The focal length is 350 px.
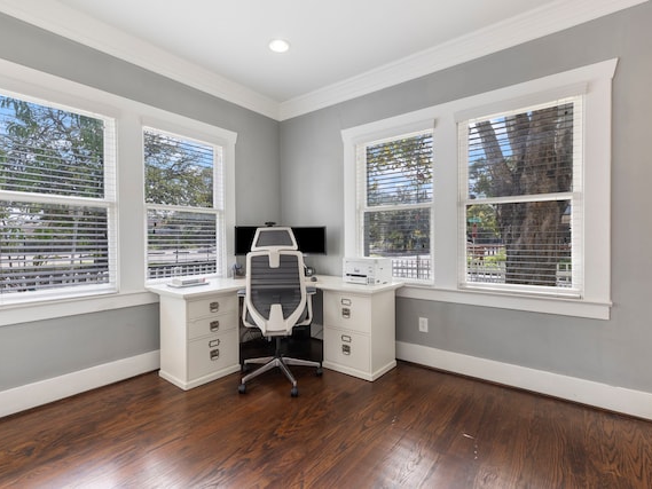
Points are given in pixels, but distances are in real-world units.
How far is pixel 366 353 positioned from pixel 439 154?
5.83 ft

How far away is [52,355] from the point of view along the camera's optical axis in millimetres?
2398

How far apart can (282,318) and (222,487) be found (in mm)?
1164

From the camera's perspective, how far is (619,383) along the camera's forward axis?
2330 mm

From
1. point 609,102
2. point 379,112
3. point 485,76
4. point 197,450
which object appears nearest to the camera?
point 197,450

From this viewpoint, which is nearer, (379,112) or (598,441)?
(598,441)

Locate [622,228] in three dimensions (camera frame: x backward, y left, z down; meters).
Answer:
(-2.31, -1.93, -0.10)

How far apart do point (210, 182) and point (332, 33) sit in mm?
1755

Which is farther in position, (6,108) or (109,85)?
(109,85)

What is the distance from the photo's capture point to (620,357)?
233cm

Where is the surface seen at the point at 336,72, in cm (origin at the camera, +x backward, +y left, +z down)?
(-331, -10, -163)

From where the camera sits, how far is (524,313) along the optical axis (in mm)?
2645

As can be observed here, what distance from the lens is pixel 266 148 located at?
13.0 ft

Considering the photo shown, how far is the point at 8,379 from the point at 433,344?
311 centimetres

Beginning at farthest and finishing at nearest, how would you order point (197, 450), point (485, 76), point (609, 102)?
point (485, 76)
point (609, 102)
point (197, 450)

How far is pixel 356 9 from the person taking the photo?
8.03ft

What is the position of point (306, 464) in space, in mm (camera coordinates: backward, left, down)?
(-1808, 102, 1141)

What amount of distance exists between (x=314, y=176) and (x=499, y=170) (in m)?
1.84

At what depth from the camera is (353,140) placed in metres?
3.50

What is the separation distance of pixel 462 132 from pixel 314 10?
147cm

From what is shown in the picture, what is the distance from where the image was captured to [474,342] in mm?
2852

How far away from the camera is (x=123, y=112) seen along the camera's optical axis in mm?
2746
